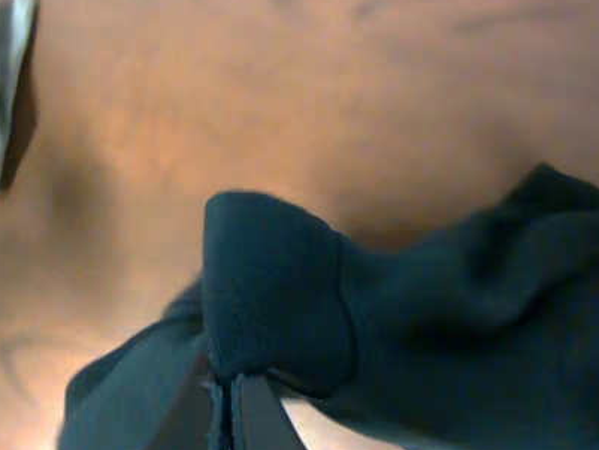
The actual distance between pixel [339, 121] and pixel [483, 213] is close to 15.3 cm.
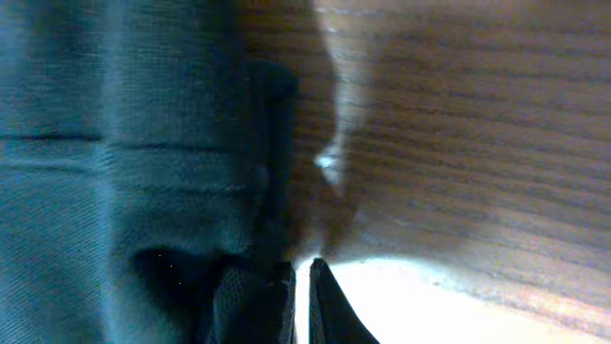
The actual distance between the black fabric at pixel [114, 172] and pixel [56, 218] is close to 2.7 cm.
